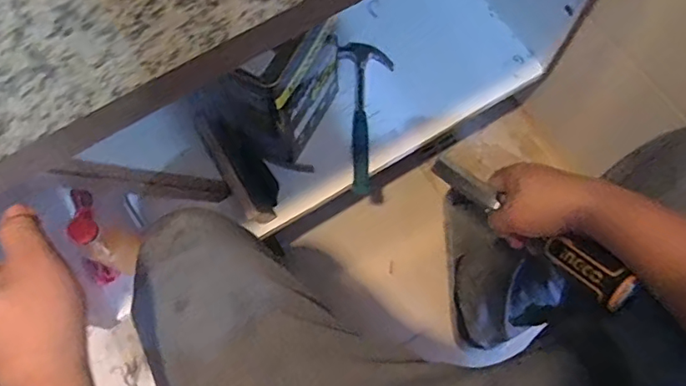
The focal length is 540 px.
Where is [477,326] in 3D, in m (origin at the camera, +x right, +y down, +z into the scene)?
(0.199, 0.197, 0.818)

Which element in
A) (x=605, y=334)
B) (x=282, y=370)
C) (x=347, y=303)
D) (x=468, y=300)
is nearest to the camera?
(x=282, y=370)

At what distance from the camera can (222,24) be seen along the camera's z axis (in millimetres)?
315

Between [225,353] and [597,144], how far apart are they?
704mm

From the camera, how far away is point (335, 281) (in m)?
0.95

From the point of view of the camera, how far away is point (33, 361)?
0.31 m

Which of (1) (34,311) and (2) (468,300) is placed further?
(2) (468,300)

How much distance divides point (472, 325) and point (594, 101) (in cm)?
38.4

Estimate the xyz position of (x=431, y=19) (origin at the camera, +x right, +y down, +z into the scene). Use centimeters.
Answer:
(14.6, -28.8, 89.7)

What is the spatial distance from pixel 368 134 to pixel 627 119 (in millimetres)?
380

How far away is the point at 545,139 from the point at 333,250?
17.02 inches

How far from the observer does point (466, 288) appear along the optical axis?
83.9 cm

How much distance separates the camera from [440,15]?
0.89m

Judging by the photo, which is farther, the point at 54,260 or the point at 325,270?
the point at 325,270

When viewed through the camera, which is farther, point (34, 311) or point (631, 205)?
point (631, 205)

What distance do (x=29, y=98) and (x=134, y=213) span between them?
0.55 metres

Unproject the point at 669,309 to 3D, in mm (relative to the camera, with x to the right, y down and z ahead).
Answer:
(252, 90, 429)

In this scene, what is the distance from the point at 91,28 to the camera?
265mm

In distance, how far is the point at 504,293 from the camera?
78.5 centimetres

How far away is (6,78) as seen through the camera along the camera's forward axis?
0.26 meters

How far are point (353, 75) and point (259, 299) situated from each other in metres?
0.53

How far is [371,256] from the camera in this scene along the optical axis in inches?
37.58

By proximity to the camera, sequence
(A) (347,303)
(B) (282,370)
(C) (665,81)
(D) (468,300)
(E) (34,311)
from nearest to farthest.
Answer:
(E) (34,311)
(B) (282,370)
(C) (665,81)
(D) (468,300)
(A) (347,303)
